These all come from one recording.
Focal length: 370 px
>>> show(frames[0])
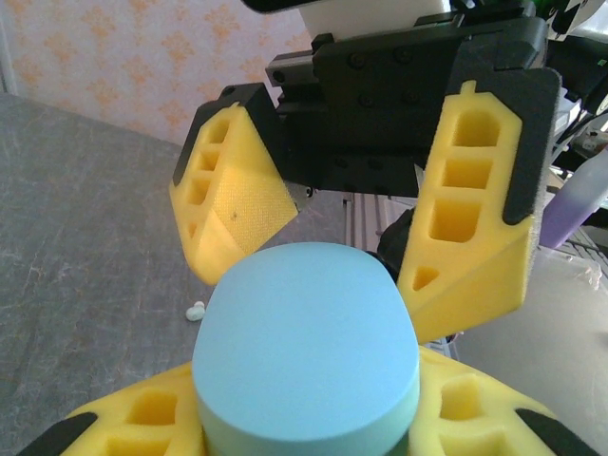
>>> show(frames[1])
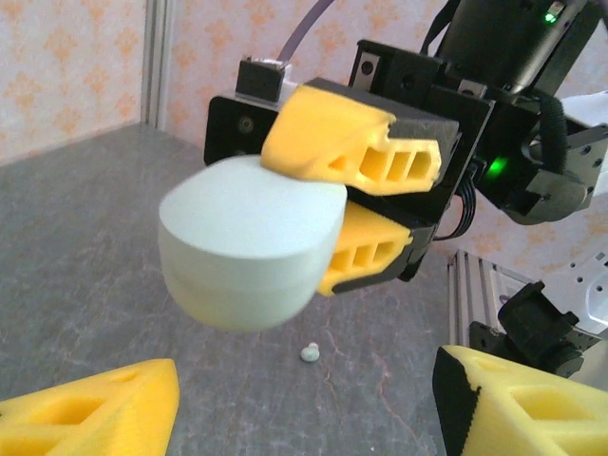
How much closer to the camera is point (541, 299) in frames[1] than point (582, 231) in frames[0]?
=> 18.0 inches
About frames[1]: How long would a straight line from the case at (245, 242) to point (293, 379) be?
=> around 14.7 inches
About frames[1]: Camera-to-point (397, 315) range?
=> around 21.3 inches
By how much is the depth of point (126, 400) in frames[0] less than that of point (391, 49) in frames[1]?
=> 3.6 inches
